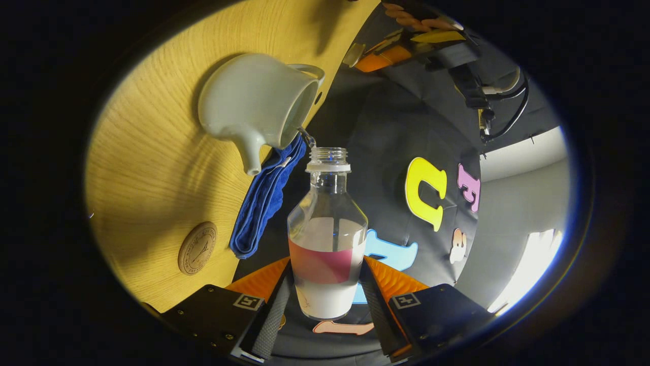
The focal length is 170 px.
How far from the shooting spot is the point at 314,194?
0.099 meters

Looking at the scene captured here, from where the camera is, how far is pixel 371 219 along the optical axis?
1.846 ft

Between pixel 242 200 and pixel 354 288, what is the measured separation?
0.257 meters

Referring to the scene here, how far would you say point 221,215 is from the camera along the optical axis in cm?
20.6

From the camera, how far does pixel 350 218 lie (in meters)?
0.094

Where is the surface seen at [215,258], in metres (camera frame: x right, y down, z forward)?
(-0.205, 0.148, 0.223)

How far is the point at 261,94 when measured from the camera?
0.062 meters

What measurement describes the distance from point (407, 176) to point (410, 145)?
200mm

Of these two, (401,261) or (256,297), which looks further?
(401,261)

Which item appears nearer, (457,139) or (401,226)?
(401,226)

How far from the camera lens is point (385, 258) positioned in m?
0.539

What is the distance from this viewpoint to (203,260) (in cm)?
16.1

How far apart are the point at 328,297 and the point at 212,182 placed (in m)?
0.163

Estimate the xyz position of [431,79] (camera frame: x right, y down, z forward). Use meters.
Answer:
(0.607, -0.712, 0.600)

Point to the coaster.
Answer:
(198,247)

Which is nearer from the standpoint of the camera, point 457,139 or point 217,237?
point 217,237

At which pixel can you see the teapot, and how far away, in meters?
(254,102), 0.064 meters

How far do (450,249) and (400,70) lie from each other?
48.07 inches

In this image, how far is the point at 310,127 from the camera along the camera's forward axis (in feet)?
1.994

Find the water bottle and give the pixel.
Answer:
(327,229)

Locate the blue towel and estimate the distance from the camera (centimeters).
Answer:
(264, 204), 30.5 centimeters
